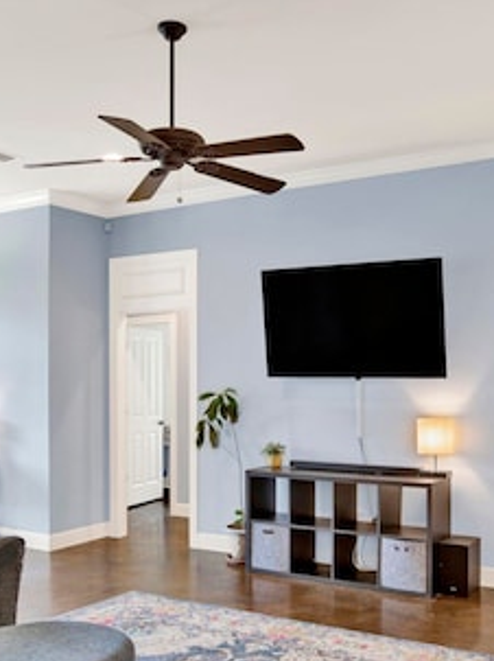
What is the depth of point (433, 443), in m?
5.055
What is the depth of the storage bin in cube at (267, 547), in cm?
548.0
